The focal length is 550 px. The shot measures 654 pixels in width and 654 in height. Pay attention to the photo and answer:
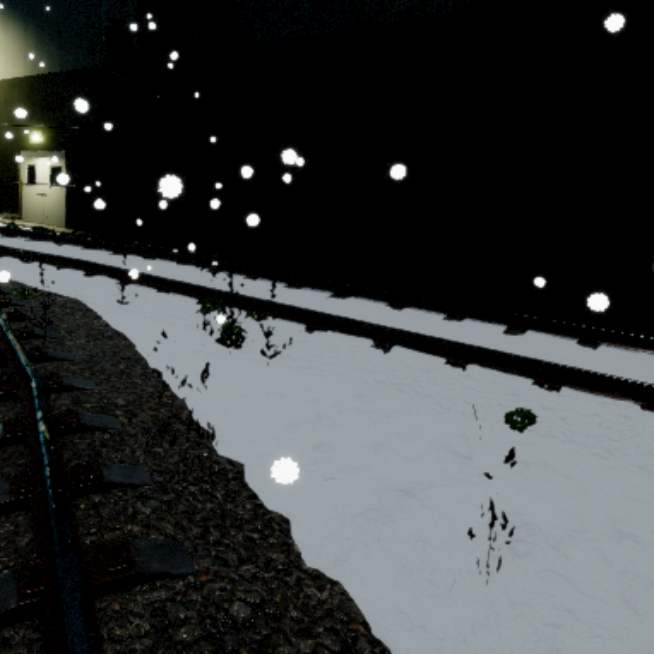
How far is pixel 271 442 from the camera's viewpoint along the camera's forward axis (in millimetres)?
3979

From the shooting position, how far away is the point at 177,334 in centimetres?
649

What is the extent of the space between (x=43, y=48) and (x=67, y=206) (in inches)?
207

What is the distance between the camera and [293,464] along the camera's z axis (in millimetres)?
3399

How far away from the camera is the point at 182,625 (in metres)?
2.21

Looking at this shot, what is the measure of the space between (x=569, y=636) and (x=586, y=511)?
3.69 ft

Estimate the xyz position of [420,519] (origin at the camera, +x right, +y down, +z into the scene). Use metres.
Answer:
(0.51, 1.05, 3.22)

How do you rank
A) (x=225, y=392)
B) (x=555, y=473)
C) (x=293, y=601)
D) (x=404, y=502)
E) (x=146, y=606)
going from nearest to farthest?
(x=146, y=606) → (x=293, y=601) → (x=404, y=502) → (x=555, y=473) → (x=225, y=392)

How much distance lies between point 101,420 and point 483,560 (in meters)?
2.53

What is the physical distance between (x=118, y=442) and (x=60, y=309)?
4150 mm

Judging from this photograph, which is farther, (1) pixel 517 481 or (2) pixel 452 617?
(1) pixel 517 481

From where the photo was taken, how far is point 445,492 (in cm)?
352

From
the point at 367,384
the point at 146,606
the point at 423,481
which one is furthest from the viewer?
the point at 367,384

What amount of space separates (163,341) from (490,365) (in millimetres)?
3515

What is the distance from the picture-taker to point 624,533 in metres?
3.28

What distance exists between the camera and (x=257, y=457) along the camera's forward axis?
148 inches

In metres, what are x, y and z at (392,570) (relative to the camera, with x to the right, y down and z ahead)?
(0.31, 1.15, 2.81)

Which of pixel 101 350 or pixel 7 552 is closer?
pixel 7 552

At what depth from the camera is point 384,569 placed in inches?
111

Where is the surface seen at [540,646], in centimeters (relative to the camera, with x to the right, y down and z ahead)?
(86, 128, 245)

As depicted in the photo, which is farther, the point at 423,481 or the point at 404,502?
the point at 423,481

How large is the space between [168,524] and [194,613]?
620 millimetres

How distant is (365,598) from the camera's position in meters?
2.61
